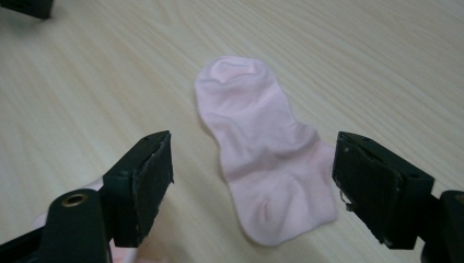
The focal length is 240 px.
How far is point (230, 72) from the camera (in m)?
0.220
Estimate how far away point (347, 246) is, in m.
0.172
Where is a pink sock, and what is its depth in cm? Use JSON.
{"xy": [276, 156], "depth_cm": 19.3}
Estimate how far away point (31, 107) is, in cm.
21.6
